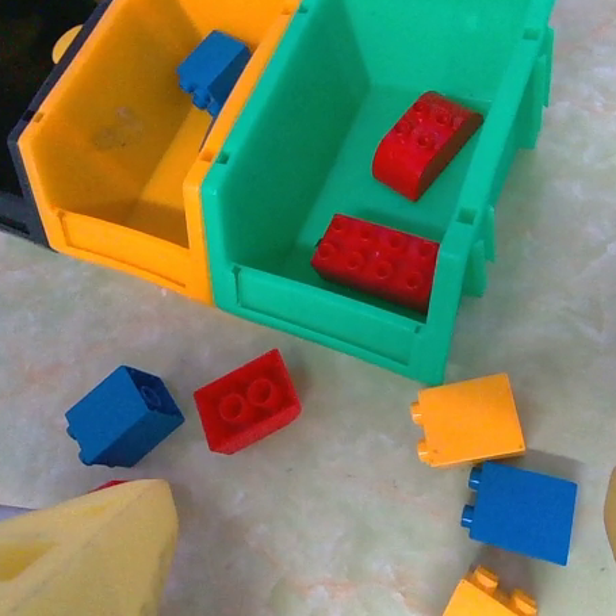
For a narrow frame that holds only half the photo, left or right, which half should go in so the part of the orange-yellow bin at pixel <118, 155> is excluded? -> right
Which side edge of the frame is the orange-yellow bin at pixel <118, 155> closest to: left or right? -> left
